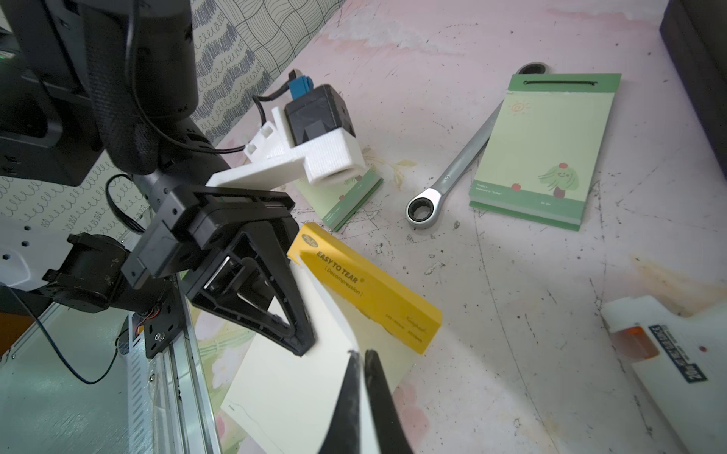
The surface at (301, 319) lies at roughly 15.4cm from the camera.
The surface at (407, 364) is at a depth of 13.7cm.
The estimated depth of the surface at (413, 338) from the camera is 13.2cm.
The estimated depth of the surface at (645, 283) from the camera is 18.5cm.
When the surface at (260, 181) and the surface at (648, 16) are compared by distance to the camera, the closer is the surface at (260, 181).
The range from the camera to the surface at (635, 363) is 16.1cm.
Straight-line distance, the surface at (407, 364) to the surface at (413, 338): 1.6cm.
